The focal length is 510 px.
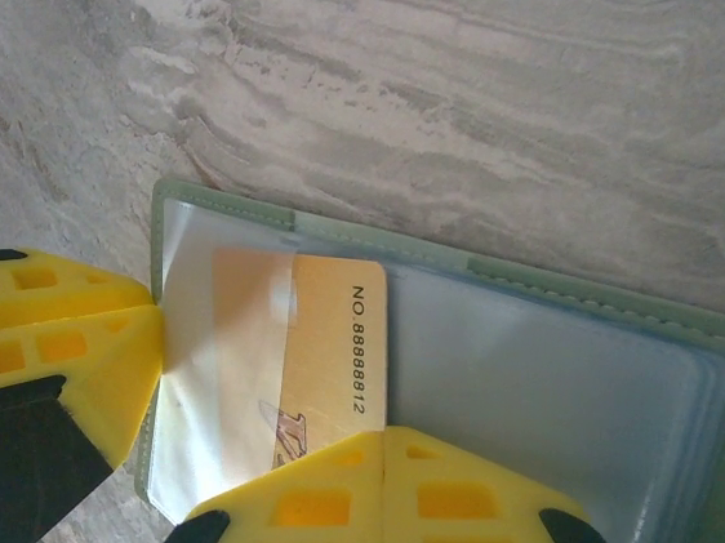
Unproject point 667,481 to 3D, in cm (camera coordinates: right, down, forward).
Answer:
(4.6, 3.2, 7.4)

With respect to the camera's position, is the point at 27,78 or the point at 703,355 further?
the point at 27,78

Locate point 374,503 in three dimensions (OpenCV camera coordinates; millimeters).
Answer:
(2, 30, 66)

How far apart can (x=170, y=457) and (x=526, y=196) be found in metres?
0.13

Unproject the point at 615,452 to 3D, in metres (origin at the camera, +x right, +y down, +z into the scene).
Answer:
(0.040, 0.029, 0.078)

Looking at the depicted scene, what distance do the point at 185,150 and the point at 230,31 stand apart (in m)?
0.04

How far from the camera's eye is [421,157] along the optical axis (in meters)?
0.10

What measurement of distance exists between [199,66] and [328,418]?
0.10 m

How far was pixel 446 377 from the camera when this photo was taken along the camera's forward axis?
0.313 feet

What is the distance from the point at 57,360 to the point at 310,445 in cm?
6.5

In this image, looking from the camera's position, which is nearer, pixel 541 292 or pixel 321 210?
pixel 541 292

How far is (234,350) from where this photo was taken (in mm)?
126

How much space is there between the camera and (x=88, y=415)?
0.12 metres

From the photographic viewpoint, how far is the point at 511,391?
0.289 feet

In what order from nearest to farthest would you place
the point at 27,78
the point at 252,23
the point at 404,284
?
the point at 404,284, the point at 252,23, the point at 27,78

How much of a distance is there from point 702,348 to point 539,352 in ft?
0.08

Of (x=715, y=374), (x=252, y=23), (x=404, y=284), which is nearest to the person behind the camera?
(x=715, y=374)

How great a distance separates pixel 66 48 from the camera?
176mm

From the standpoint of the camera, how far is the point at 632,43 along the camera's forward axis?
75 mm

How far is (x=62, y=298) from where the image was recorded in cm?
13.9

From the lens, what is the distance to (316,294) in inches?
4.21

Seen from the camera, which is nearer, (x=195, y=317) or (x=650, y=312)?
(x=650, y=312)

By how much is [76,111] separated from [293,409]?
13.6 cm
